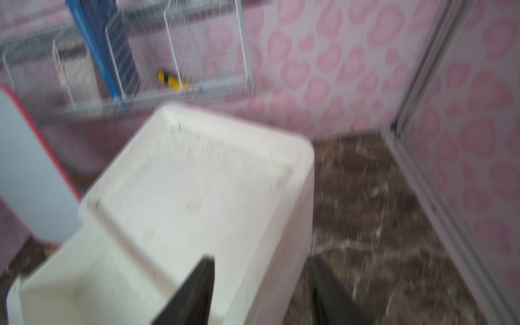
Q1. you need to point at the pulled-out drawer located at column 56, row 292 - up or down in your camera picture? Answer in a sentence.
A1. Seen from the hand camera, aiming at the pulled-out drawer located at column 56, row 292 calls for a shift down.

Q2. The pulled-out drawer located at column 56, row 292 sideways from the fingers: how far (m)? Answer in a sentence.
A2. Compared with the fingertips, the pulled-out drawer located at column 56, row 292 sits off to the side by 0.291 m left.

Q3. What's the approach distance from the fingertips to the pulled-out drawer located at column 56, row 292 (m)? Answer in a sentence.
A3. The remaining forward travel before the fingers are even with the pulled-out drawer located at column 56, row 292 is 0.090 m.

